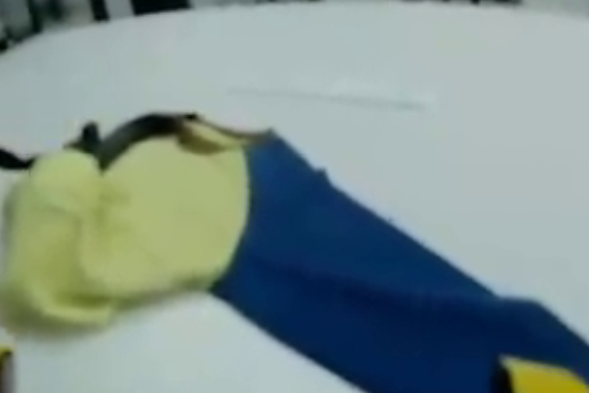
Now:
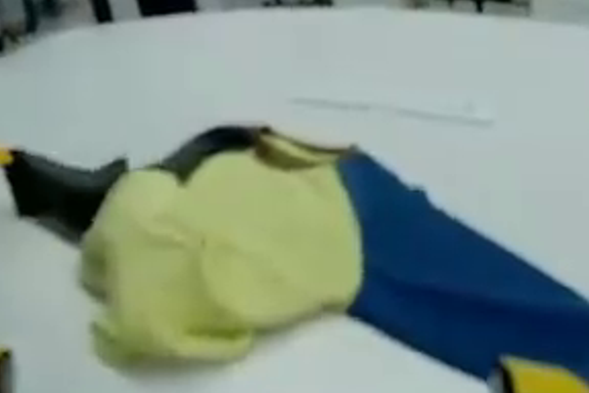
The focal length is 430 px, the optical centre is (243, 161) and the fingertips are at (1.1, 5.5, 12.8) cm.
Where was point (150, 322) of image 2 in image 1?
[29, 286]
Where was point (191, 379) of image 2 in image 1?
[59, 341]
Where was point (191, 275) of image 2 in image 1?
[72, 246]
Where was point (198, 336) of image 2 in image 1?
[69, 302]
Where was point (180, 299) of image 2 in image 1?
[60, 268]
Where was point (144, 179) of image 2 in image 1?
[60, 159]
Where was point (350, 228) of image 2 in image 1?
[241, 208]
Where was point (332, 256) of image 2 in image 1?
[210, 235]
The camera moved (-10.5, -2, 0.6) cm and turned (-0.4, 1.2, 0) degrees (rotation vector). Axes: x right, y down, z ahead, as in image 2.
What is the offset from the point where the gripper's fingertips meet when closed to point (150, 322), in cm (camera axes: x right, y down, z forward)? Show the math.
In image 1: (29, 286)
Lens distortion: too large to triangulate
Depth ~ 27.5 cm
Right of the camera ~ -6.4 cm
Down from the camera ~ 11.0 cm
From the fingertips = (right, down, depth) - fingertips = (-6.4, 11.0, 27.5) - (1.1, 5.5, 12.8) = (-7.5, 5.5, 14.7) cm
Would closing now pinch that exact spot? no
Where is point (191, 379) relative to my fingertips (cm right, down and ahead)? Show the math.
In image 1: (59, 341)
Lens distortion: too large to triangulate
Depth ~ 27.0 cm
Right of the camera ~ -3.6 cm
Down from the camera ~ 15.2 cm
From the fingertips = (right, down, depth) - fingertips = (-3.6, 15.2, 27.0) - (1.1, 5.5, 12.8) = (-4.7, 9.7, 14.2) cm
Would closing now pinch that exact spot? no
